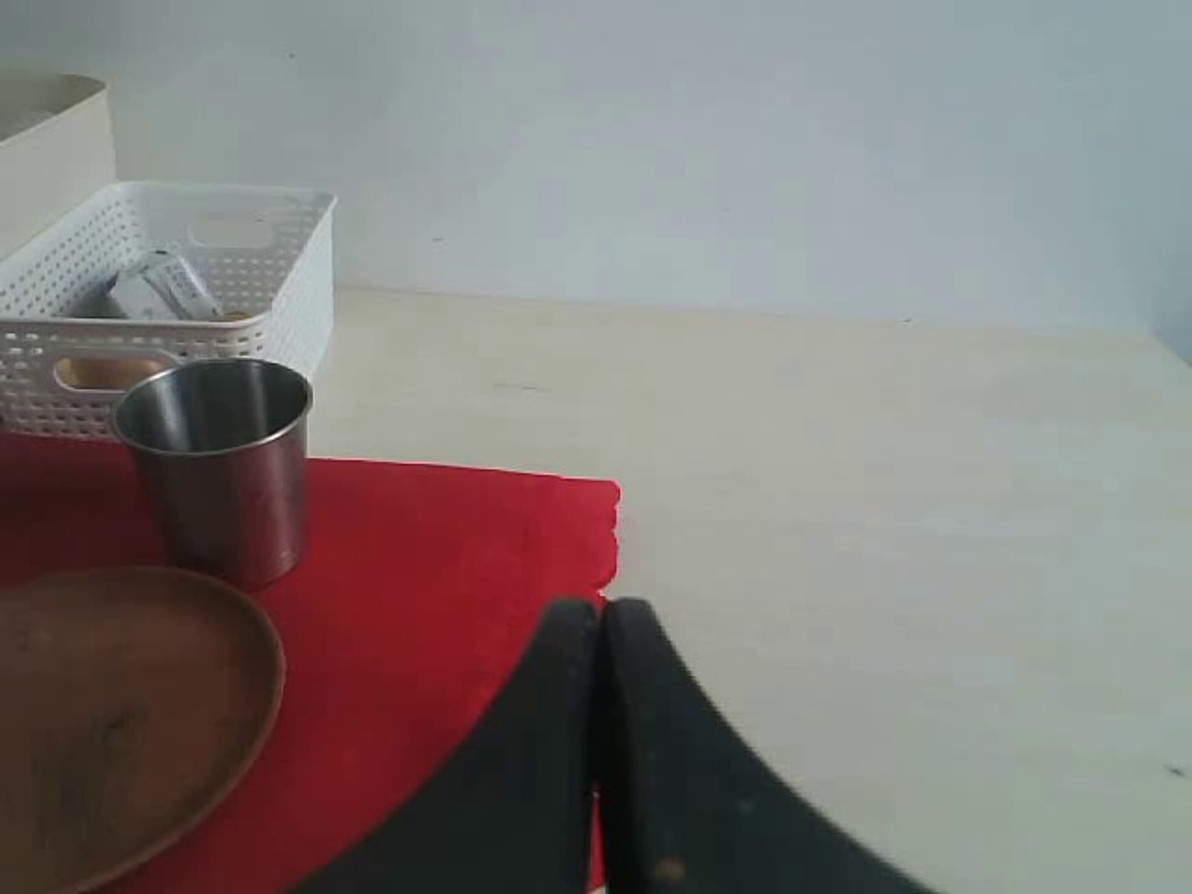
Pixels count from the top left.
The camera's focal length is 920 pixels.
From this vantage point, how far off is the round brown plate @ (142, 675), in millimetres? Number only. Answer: 348
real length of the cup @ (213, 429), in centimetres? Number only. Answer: 9.3
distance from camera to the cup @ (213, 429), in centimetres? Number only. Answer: 41.8
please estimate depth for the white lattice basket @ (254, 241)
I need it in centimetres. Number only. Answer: 62.6
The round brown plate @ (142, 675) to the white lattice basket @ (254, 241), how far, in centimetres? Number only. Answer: 35.6
